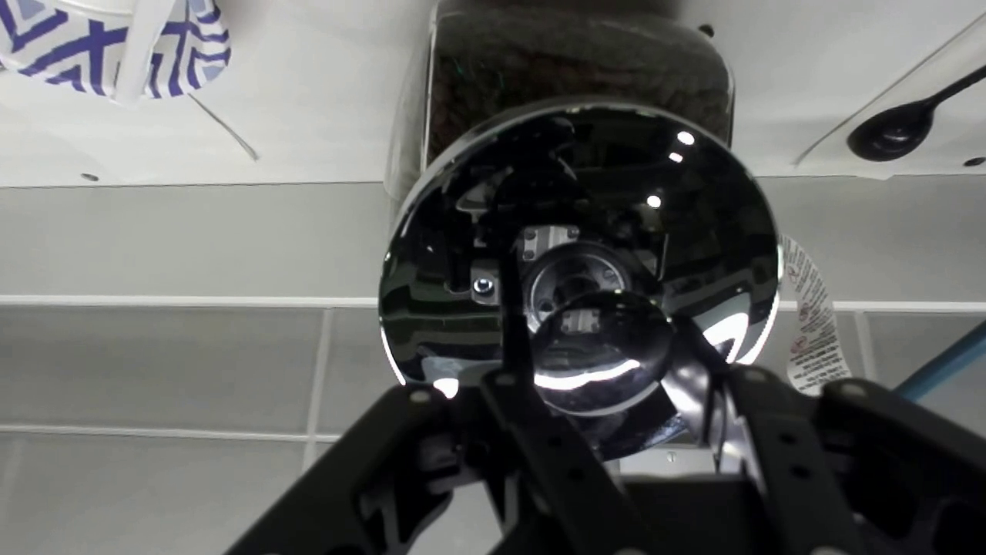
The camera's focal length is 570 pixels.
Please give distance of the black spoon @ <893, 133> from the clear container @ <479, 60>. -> Around 28.8 cm.
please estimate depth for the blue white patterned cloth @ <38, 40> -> Estimated at 29.3 cm.
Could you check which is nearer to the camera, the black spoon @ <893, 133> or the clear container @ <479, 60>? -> Pretty sure it's the clear container.
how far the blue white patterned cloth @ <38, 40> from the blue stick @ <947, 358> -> Estimated: 44.3 cm.
